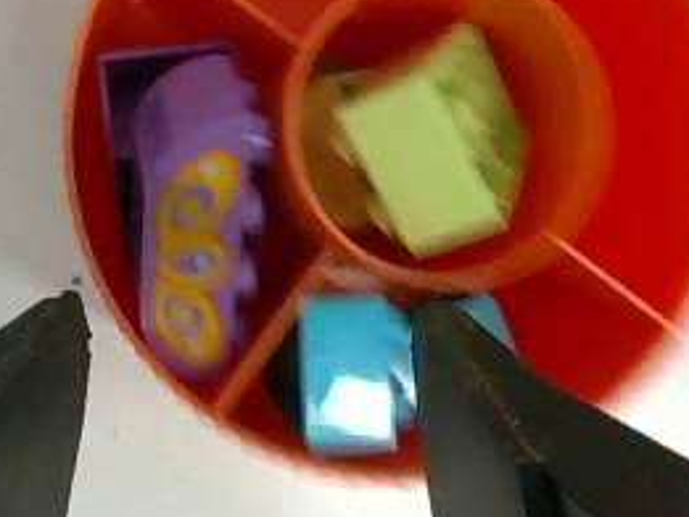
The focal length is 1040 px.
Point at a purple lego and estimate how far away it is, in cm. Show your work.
Pixel: (196, 133)
Edges: (201, 56), (201, 378)
Apparent size = 378 - 56 = 322 px
Physical size: about 6.9 cm
Distance = focal length * physical size / apparent size = 1040 * 6.9 / 322 = 22.3 cm
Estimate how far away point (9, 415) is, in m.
0.112
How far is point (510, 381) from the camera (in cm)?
10.8
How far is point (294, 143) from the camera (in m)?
0.203
